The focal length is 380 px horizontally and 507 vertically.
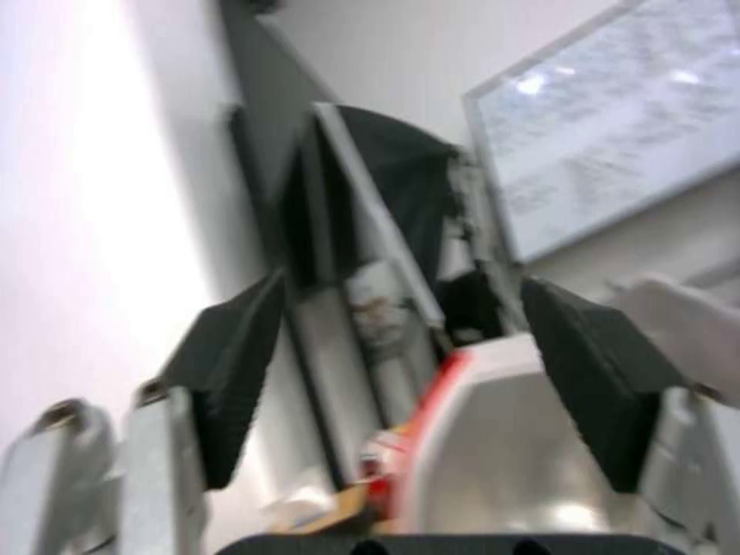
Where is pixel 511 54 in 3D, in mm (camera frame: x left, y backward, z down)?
(-850, -2283, -1016)

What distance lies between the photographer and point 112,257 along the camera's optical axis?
774 mm

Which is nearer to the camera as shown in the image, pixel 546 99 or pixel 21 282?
pixel 21 282

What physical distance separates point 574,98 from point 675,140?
580 mm

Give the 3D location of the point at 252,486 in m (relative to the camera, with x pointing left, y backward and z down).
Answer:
(0.239, -0.730, 0.315)

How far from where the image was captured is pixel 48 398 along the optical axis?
0.787 meters

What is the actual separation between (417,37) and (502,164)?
82.5cm

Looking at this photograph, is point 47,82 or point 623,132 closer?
point 47,82

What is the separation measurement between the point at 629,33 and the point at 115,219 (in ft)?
8.489

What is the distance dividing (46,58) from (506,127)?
7.121 ft

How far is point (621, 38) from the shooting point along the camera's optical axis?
211.8 cm

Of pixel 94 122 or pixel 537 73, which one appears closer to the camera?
pixel 94 122

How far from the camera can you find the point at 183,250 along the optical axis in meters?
0.767

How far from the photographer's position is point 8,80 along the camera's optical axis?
30.38 inches

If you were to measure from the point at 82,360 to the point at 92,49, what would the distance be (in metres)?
0.490

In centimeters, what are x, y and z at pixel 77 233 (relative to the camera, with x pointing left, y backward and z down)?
(62.3, -77.4, -6.4)

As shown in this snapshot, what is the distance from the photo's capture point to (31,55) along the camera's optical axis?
0.778 meters

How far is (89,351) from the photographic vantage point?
30.53 inches

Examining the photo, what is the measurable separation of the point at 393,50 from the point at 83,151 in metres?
2.036

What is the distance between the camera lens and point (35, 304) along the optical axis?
0.776m

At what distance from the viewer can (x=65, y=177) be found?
0.775 m
